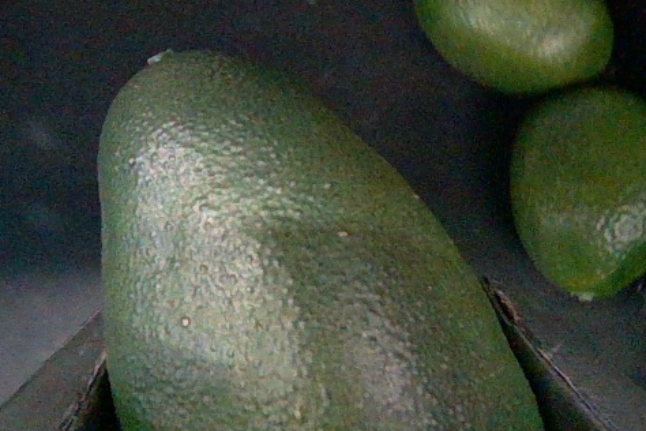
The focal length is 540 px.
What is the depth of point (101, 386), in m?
0.07
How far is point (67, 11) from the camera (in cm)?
26.7
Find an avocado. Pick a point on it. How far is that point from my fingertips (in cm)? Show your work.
Where the fingertips would meet: pixel (317, 292), depth ≈ 10.0 cm
Avocado: pixel (305, 340), depth ≈ 6.1 cm
Ahead = object depth − fingertip depth = 6.1 − 10.0 = -3.9 cm
Right of the fingertips ≈ -0.4 cm
Down from the fingertips ≈ -0.3 cm
Distance = √(ahead² + right² + down²) = √((-3.9)² + (-0.4)² + (-0.3)²) = 3.9 cm
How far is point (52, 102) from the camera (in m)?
0.26
